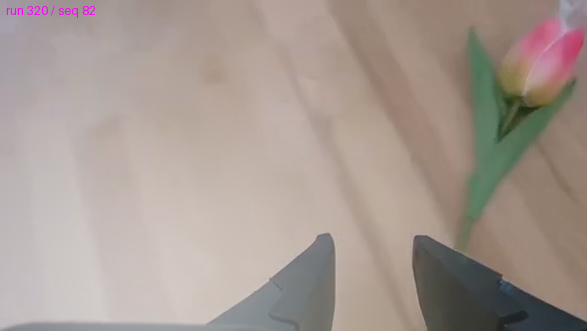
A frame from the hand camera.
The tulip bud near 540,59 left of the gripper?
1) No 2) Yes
1)
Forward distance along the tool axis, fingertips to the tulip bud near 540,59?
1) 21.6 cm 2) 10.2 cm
2)
